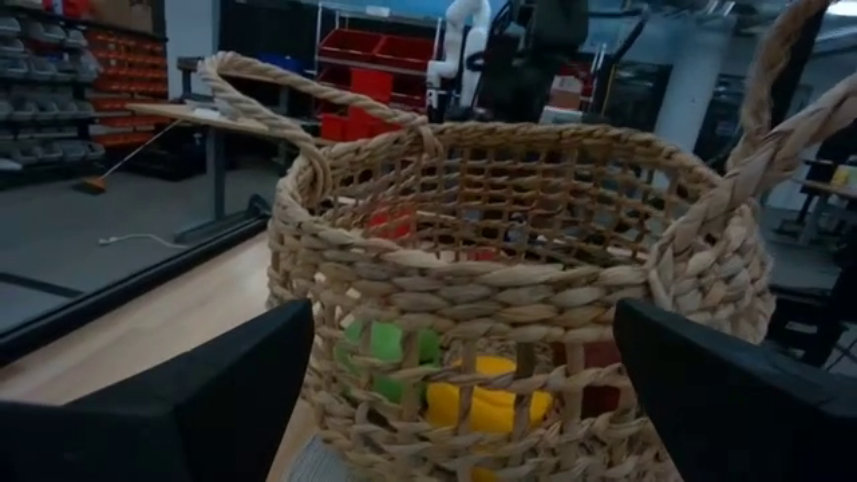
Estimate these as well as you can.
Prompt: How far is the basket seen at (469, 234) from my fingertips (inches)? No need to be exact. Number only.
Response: 12

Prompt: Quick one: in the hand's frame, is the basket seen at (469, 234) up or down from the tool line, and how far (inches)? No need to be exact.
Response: down: 3

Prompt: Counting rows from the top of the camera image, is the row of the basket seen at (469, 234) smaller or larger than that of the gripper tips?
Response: smaller

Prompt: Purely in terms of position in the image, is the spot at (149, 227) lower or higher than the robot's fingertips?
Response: higher

